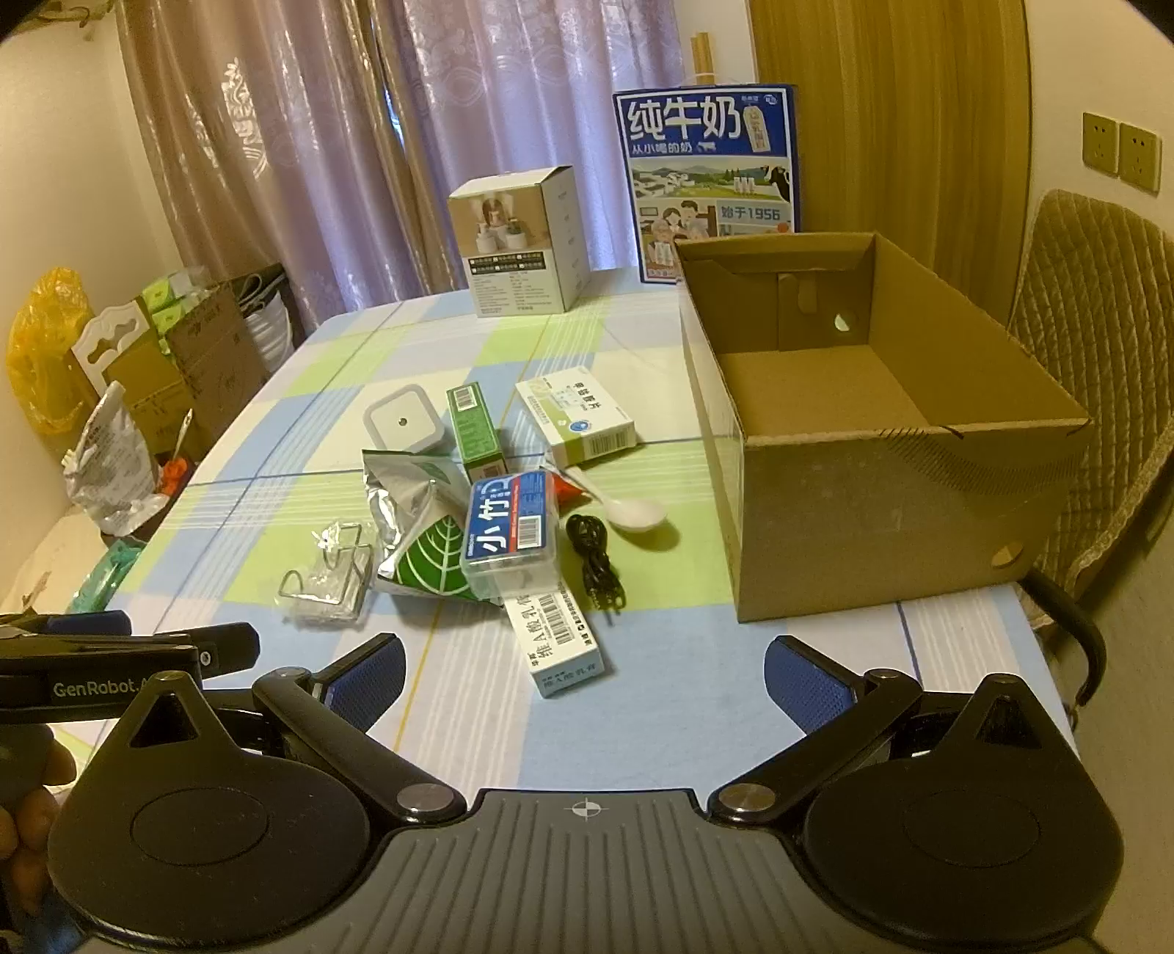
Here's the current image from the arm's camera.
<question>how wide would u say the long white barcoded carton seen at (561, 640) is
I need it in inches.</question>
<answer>Around 1.5 inches across.</answer>
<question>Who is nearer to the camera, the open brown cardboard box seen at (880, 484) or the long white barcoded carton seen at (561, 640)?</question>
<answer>The open brown cardboard box is closer.</answer>
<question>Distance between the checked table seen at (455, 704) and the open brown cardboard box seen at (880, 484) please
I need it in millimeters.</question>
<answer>261 millimeters</answer>
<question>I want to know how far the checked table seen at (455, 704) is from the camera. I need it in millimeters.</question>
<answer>That's 304 millimeters.</answer>
